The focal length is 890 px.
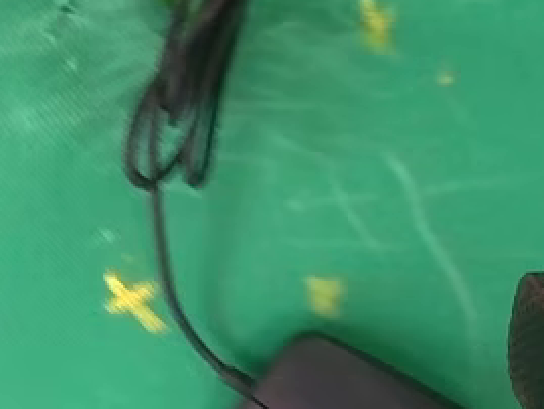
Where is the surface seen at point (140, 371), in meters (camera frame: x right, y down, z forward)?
(-0.042, 0.053, 0.277)

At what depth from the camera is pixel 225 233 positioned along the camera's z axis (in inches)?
10.61

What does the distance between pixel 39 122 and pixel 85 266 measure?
46mm

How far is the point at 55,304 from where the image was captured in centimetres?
26.2

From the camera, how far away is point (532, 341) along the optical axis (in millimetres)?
144

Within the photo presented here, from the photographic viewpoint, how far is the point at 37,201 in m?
0.25

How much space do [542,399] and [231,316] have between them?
0.488 ft

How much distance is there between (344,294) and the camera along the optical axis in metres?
0.29

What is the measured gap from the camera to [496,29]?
27.5cm

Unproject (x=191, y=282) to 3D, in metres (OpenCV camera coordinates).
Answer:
(-0.026, 0.024, 0.271)

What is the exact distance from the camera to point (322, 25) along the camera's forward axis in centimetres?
26.0

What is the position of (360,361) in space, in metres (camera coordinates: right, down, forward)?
(0.028, 0.051, 0.287)

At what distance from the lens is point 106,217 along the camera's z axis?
0.849 ft

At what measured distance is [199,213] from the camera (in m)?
0.27
